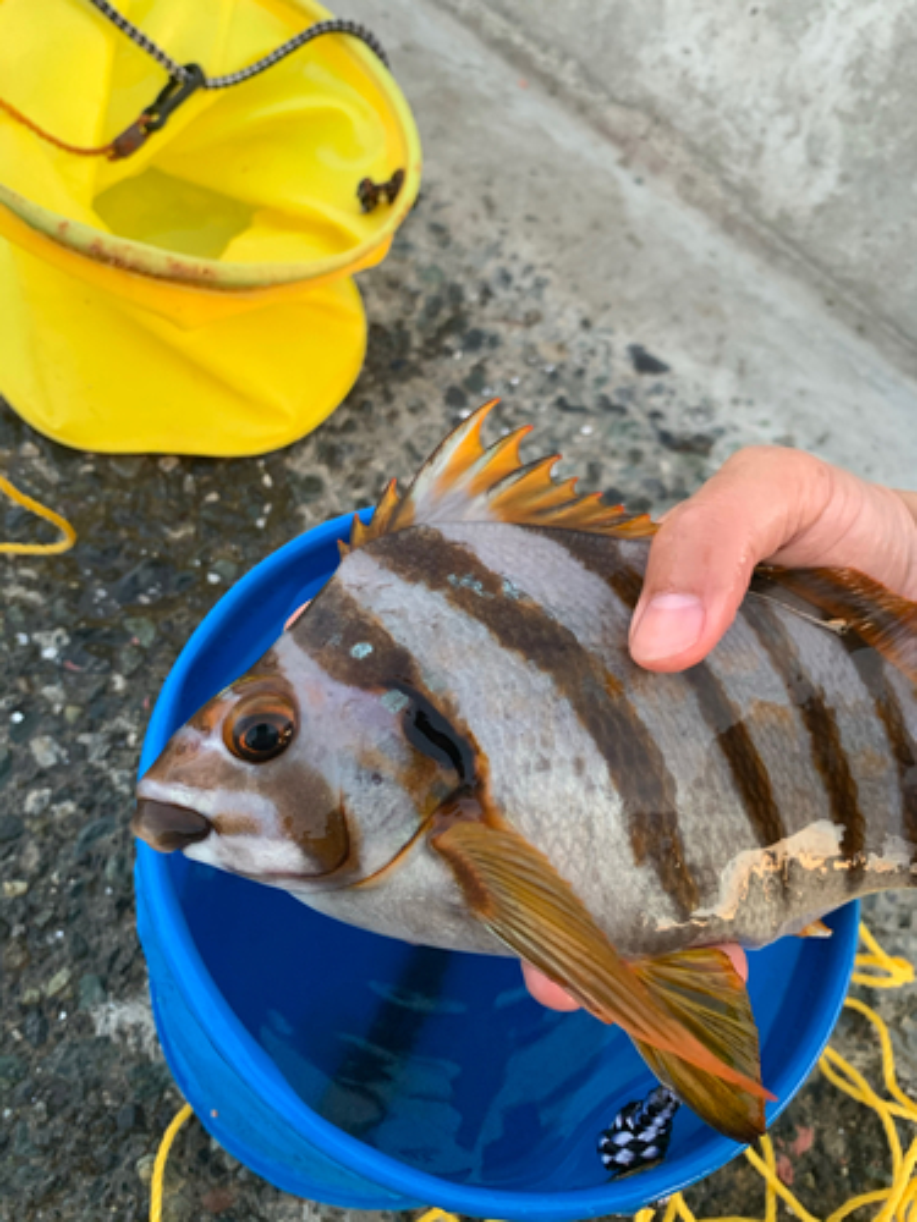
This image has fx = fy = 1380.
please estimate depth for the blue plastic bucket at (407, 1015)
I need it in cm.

44.6

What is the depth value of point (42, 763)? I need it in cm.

54.3

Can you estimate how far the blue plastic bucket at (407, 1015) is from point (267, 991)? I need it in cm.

4.6

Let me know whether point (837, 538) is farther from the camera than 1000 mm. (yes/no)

No.

